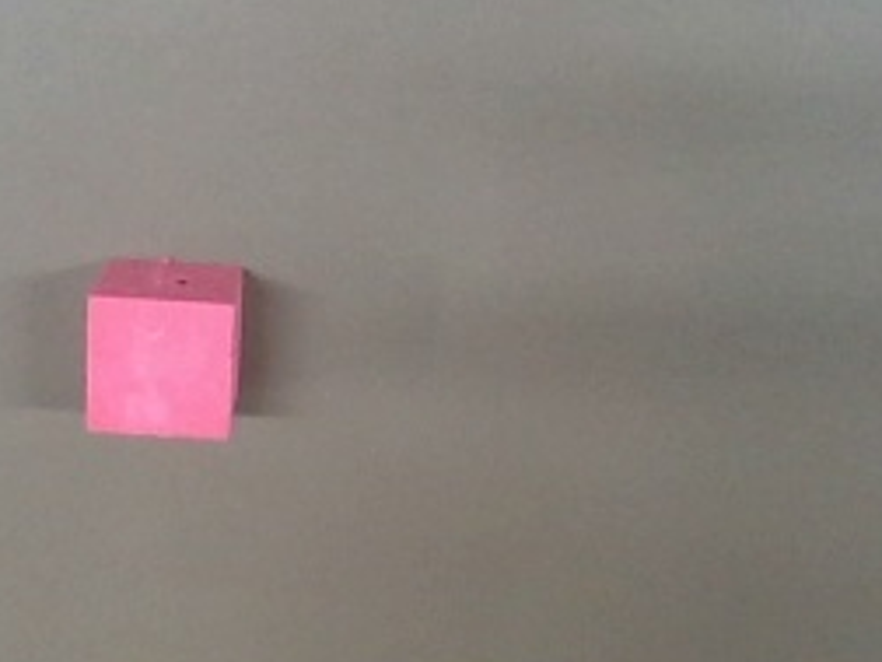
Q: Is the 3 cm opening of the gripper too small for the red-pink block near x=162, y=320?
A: yes
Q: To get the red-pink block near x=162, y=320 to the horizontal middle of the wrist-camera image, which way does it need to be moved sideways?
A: right
